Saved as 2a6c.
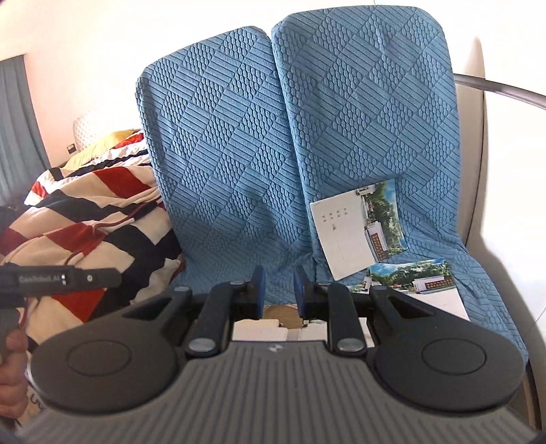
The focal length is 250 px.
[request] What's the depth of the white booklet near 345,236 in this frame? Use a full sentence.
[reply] The distance from the camera to the white booklet near 345,236 is 0.510 metres.
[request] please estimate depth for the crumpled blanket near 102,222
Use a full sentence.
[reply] The camera is separated from the crumpled blanket near 102,222 by 0.516 metres.
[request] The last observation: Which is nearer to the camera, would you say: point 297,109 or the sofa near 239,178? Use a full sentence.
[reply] Between point 297,109 and the sofa near 239,178, the one more in the foreground is point 297,109.
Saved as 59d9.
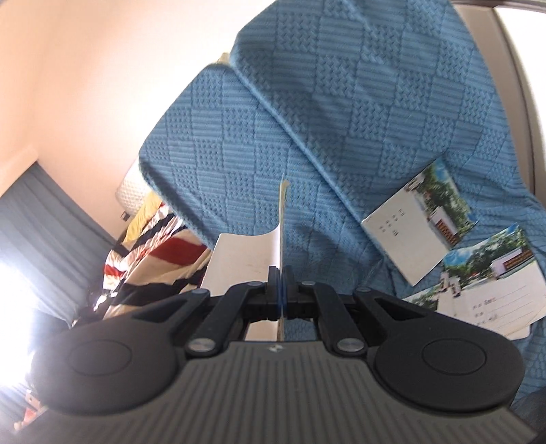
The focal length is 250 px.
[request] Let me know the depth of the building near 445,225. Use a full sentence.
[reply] The estimated depth of the building near 445,225 from the camera is 0.408 metres.
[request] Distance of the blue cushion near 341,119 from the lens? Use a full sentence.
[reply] From the viewpoint of this photo, the blue cushion near 341,119 is 0.403 metres away.
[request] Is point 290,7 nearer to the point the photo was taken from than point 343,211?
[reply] yes
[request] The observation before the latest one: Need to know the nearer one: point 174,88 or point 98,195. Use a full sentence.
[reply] Depth-wise, of point 174,88 and point 98,195, the nearer is point 174,88.
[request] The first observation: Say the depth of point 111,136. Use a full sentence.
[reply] The photo places point 111,136 at a depth of 1.424 metres.
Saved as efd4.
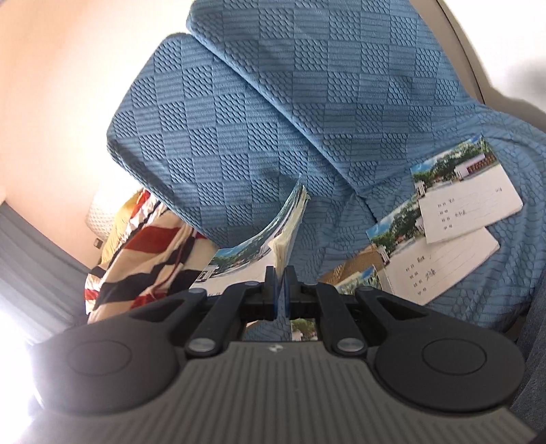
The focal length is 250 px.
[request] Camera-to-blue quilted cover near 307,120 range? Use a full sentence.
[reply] Relative to the camera, the blue quilted cover near 307,120 sits at a depth of 0.467 metres.
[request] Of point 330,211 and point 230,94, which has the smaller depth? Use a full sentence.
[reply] Weighing point 330,211 against point 230,94 for camera distance, the nearer is point 230,94.
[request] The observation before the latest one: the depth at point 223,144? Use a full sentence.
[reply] Point 223,144 appears at a camera distance of 0.456 metres.
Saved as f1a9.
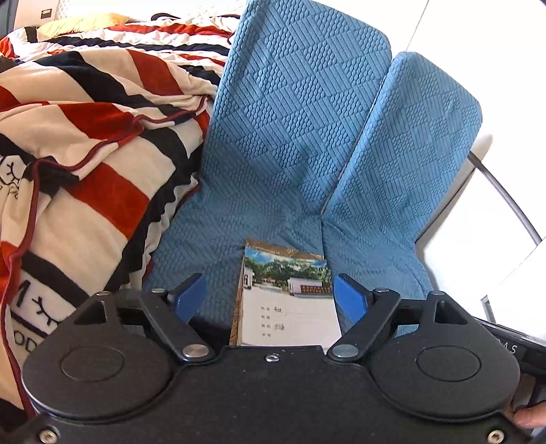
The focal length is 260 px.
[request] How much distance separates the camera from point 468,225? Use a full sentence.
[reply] The camera depth at point 468,225 is 0.657 metres.
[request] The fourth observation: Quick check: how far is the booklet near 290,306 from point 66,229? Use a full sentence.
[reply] Taking depth into account, the booklet near 290,306 and point 66,229 are 0.377 metres apart.
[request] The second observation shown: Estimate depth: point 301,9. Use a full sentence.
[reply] The distance from the camera to point 301,9 is 0.272 metres.
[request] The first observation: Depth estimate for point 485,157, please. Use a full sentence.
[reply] The z-distance from the camera to point 485,157 is 0.424 metres.
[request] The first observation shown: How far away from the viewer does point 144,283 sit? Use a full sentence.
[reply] The z-distance from the camera to point 144,283 is 0.501 metres.
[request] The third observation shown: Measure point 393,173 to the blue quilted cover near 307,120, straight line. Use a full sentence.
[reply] Going straight from point 393,173 to the blue quilted cover near 307,120 covers 0.225 metres.
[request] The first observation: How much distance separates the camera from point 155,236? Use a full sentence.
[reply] The camera depth at point 155,236 is 0.567 metres.
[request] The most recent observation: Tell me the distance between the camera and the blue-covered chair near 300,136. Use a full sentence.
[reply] The distance from the camera to the blue-covered chair near 300,136 is 0.610 metres.
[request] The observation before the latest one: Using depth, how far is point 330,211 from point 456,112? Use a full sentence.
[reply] As the crow flies, point 330,211 to point 456,112 is 0.376 metres.
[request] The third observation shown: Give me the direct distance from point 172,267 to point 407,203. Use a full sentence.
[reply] As the crow flies, point 172,267 to point 407,203 is 0.552 metres.
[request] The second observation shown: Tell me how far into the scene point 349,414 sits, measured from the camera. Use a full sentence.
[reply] In camera coordinates, point 349,414 has a depth of 0.035 metres.
